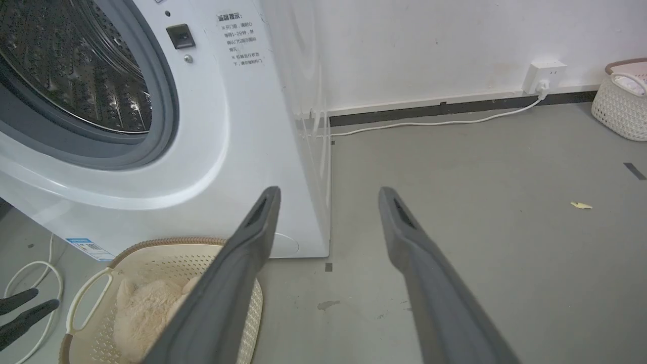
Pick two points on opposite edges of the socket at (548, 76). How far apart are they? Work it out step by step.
Real span ≈ 10.8 cm
Edges: (525, 78), (563, 76)
Span in the image = √((563 - 525)² + (78 - 76)²) = 38 px
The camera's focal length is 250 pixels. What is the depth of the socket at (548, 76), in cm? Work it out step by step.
Depth = focal length · real span / span in the image = 250 · 10.8 / 38 = 71.1 cm
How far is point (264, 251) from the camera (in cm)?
8.6
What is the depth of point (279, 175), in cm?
36.0
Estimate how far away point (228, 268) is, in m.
0.070
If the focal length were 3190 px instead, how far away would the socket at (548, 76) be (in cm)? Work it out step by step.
Depth = focal length · real span / span in the image = 3190 · 10.8 / 38 = 906.6 cm
